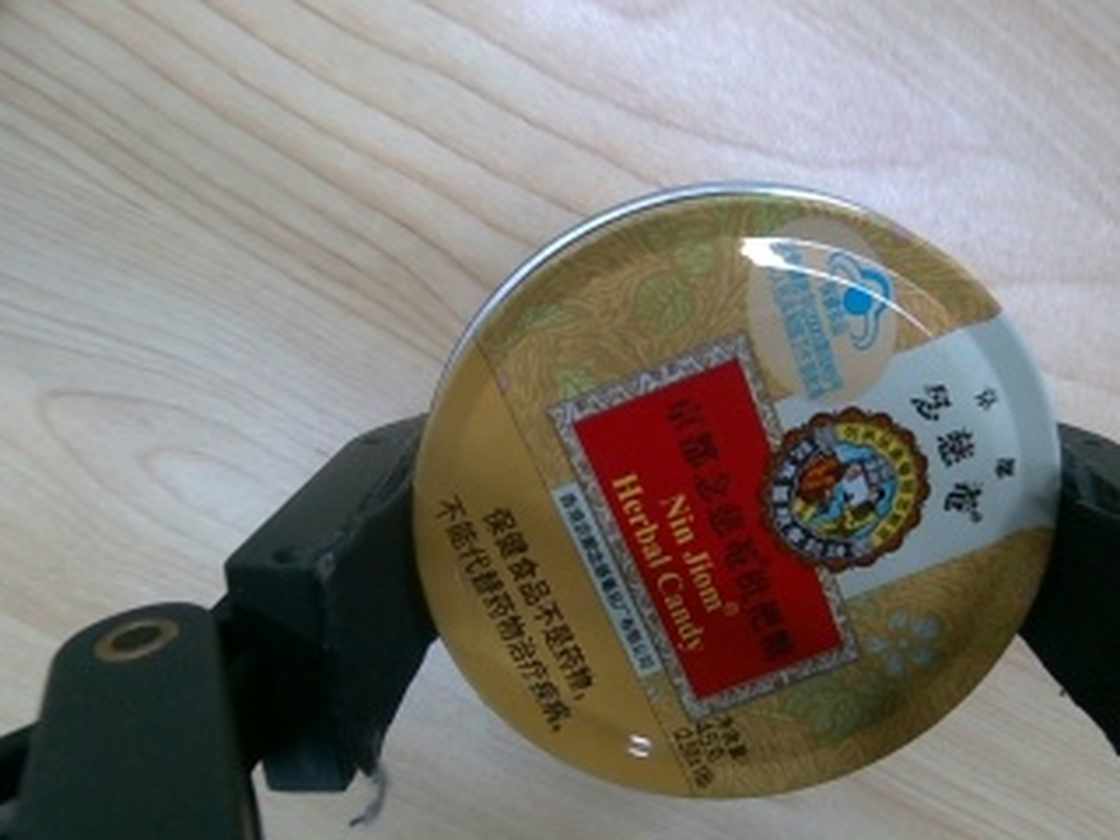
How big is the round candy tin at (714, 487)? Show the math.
Real size ≈ 6.0 cm
Edge pixels: (433, 417), (1041, 569)
Size in the image = √((1041 − 433)² + (569 − 417)²) = 627 px
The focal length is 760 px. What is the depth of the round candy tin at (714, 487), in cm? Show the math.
Distance = focal length × real size ÷ size in the image = 760 × 6.0 ÷ 627 = 7.3 cm
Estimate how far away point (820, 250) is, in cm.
6.4
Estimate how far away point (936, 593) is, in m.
0.074
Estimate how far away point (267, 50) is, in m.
0.131
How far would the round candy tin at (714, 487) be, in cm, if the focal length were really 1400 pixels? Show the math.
Distance = focal length × real size ÷ size in the image = 1400 × 6.0 ÷ 627 = 13.4 cm
